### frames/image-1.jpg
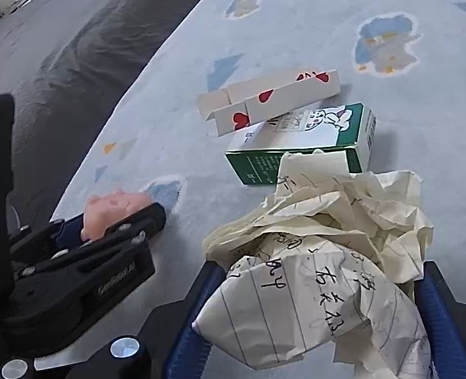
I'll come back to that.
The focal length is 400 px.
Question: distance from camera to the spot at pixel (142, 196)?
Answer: 25.3 centimetres

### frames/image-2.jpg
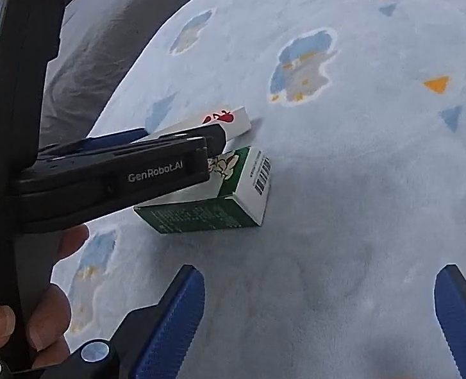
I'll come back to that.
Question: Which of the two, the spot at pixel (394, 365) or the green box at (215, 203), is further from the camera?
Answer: the green box at (215, 203)

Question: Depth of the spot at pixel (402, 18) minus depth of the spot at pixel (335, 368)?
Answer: 10.3 centimetres

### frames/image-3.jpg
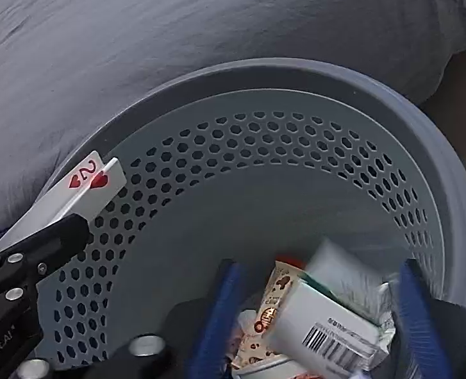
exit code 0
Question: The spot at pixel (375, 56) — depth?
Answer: 41.5 centimetres

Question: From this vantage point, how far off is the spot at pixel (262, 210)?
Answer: 34.1 centimetres

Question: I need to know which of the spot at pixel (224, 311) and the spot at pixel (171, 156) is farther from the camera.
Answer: the spot at pixel (171, 156)

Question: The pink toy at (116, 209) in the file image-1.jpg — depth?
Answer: 24.0 centimetres

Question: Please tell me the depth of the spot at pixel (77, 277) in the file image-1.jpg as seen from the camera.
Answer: 15.5 centimetres

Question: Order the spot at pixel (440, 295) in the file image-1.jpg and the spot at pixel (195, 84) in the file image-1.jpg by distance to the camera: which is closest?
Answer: the spot at pixel (440, 295) in the file image-1.jpg

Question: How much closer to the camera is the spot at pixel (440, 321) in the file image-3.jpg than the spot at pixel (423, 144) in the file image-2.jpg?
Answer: 10.7 centimetres

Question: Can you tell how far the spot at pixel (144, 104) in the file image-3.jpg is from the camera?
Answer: 26.6 centimetres

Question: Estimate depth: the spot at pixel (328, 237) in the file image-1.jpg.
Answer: 10.3 centimetres

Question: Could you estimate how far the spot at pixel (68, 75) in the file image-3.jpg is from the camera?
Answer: 31.7 centimetres

